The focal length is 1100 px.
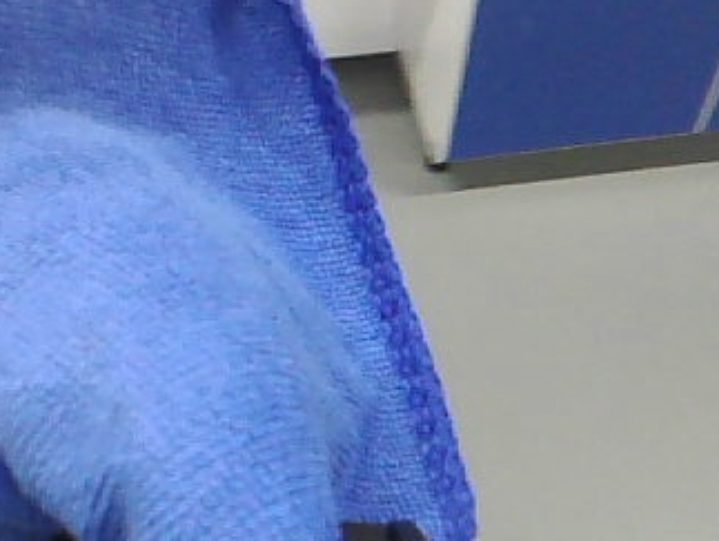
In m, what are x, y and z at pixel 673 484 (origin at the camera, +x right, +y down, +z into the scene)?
(0.379, 0.262, 1.393)

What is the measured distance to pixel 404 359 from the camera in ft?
0.501

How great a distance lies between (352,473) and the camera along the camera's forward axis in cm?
14.4

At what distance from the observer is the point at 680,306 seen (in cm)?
160.5

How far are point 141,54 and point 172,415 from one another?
0.162 feet

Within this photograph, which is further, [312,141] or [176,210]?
[312,141]

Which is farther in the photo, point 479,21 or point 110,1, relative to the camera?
point 479,21

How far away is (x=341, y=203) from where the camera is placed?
0.489 ft

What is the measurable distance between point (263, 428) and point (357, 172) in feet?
0.175

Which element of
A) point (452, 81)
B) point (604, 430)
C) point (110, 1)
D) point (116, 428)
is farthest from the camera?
point (452, 81)

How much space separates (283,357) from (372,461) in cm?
3.9

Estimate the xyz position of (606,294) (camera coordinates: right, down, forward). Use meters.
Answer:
(0.345, 0.036, 1.609)

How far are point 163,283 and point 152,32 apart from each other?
0.140 ft

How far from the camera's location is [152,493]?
9.9cm

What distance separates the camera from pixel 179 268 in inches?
4.16

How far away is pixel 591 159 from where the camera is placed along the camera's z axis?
5.946ft

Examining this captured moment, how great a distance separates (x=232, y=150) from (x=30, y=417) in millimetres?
47

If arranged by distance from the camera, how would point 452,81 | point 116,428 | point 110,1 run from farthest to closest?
point 452,81 → point 110,1 → point 116,428

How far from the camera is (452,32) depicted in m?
1.555

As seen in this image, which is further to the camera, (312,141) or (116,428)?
(312,141)

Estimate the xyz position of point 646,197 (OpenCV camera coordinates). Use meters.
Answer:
(0.435, -0.111, 1.758)

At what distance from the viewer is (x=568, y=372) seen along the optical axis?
1.503 metres
